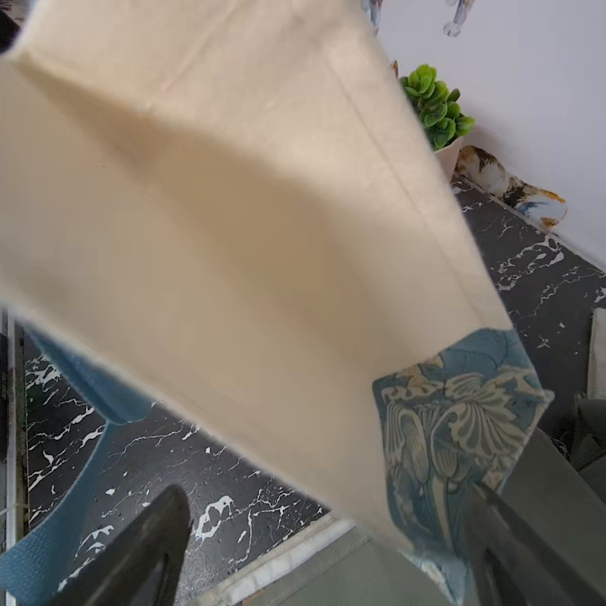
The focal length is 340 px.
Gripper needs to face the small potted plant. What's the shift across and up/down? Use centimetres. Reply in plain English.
In its own frame, the gripper should go toward the small potted plant by 12 centimetres right and 11 centimetres up.
